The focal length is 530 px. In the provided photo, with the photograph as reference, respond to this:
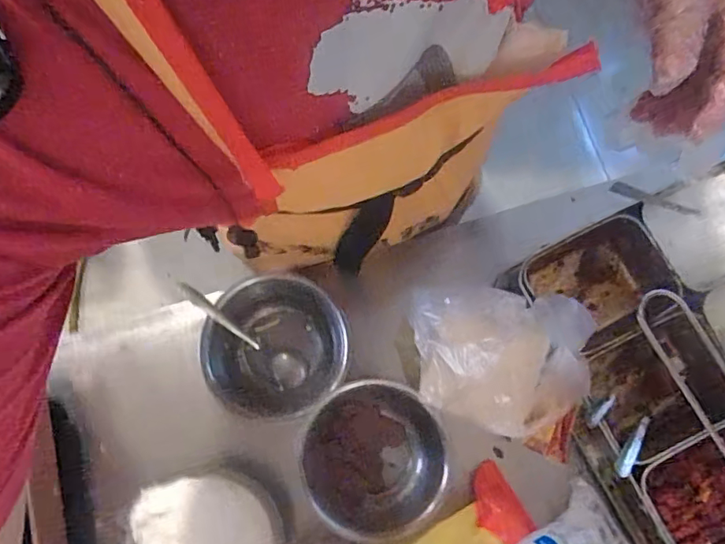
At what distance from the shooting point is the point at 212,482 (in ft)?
1.721

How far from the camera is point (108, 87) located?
0.187m

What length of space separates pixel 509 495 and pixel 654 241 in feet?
0.954

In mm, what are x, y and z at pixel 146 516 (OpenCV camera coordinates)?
(-203, 229, 499)

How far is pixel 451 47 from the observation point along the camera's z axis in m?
0.284

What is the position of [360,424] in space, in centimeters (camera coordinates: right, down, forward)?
(-0.2, 16.0, 55.6)

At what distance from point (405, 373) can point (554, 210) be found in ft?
0.846

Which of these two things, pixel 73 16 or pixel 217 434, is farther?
pixel 217 434

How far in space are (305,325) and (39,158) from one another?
0.405 metres

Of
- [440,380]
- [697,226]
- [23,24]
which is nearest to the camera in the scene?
[23,24]

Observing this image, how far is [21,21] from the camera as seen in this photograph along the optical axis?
162mm

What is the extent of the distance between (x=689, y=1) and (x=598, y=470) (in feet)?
1.451

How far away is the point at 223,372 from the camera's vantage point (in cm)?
53.9

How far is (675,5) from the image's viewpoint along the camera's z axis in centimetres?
27.4

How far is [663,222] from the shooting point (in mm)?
526

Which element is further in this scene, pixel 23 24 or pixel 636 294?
pixel 636 294

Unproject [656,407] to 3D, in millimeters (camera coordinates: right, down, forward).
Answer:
(293, 135, 529)

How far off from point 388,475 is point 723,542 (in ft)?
1.016

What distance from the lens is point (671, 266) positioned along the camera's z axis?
0.521 m

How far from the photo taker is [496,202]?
0.682m

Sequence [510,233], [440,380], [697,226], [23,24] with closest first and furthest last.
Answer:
1. [23,24]
2. [440,380]
3. [697,226]
4. [510,233]

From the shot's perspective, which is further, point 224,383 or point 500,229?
point 500,229

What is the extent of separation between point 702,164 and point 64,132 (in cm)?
57.0
